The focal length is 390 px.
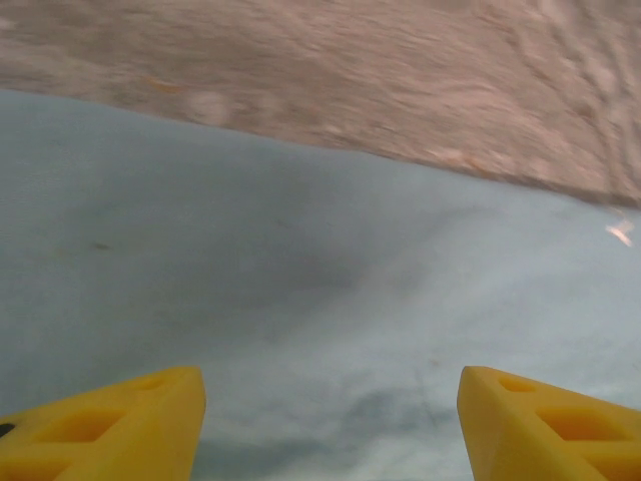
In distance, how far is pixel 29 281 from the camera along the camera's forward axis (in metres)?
0.100

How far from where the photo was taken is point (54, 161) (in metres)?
0.101

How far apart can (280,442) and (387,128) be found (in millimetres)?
108

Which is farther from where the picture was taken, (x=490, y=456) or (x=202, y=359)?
(x=202, y=359)

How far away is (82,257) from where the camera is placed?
0.104m

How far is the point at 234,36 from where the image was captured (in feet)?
0.373

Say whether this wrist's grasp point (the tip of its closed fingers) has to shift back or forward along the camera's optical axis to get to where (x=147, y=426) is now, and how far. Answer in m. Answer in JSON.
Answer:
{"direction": "back", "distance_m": 0.026}

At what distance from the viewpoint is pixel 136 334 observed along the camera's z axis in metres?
0.109

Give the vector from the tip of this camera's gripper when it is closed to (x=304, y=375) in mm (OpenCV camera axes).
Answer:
(-8, 8, 33)

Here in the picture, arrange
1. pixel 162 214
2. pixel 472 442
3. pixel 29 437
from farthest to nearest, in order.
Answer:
pixel 162 214, pixel 472 442, pixel 29 437

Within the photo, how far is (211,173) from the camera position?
0.114m

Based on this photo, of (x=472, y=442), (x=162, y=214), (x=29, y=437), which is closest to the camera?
(x=29, y=437)

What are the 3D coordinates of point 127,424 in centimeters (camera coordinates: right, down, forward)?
(-3.3, 3.1, 6.5)

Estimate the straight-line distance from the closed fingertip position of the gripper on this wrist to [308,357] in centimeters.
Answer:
3.4

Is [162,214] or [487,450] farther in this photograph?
[162,214]

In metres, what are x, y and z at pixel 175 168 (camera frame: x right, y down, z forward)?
(-0.042, -0.020, 0.110)

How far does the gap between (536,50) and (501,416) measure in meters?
0.141

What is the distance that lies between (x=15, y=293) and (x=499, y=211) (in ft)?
0.508

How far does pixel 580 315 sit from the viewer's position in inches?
6.39

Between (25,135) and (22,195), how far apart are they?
15mm

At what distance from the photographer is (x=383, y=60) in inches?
5.10

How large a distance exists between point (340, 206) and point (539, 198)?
0.085 m

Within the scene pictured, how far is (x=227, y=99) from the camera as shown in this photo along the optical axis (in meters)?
0.114

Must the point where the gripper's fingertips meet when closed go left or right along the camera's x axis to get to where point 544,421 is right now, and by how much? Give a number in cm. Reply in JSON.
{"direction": "right", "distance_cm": 3.6}

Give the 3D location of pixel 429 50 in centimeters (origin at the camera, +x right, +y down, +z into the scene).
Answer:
(3.6, -6.6, 13.5)

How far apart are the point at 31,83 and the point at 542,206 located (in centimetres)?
17.2

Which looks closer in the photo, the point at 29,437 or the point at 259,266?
the point at 29,437
